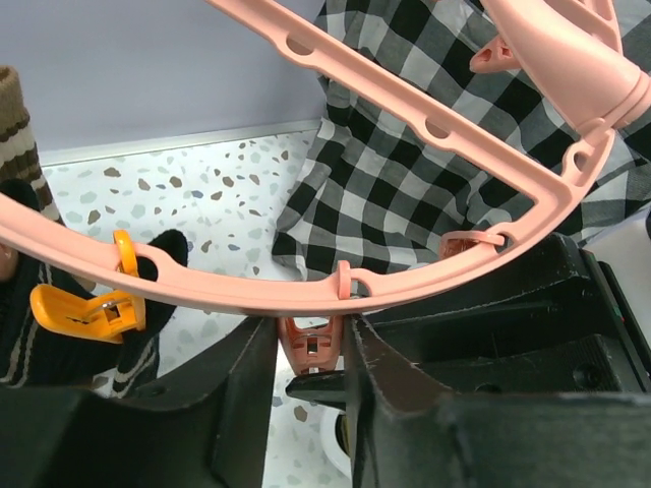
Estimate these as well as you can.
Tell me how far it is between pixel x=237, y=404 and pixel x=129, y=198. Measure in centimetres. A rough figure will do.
49 cm
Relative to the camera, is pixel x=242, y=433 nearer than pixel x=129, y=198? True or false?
true
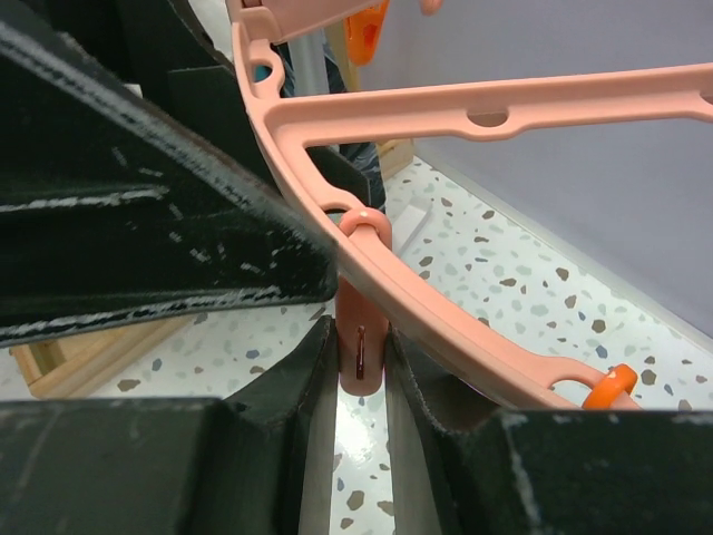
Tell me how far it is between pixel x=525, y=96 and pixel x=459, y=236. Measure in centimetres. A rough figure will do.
48 cm
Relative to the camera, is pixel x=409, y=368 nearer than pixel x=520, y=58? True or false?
true
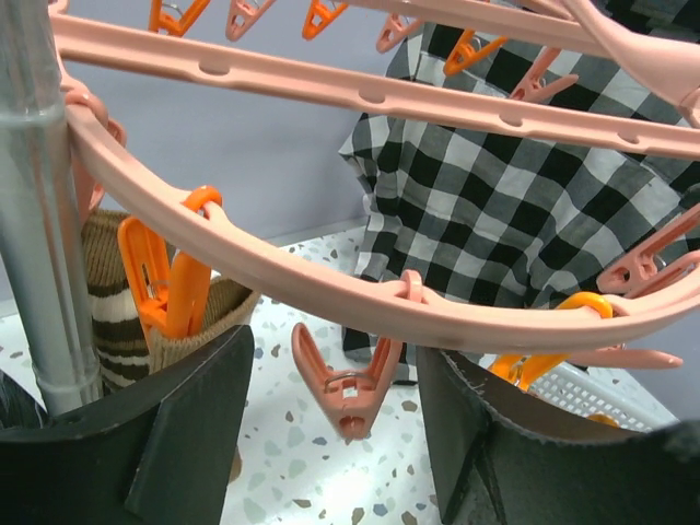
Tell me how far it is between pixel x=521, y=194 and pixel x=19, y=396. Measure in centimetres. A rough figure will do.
54 cm
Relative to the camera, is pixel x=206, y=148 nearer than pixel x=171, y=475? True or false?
false
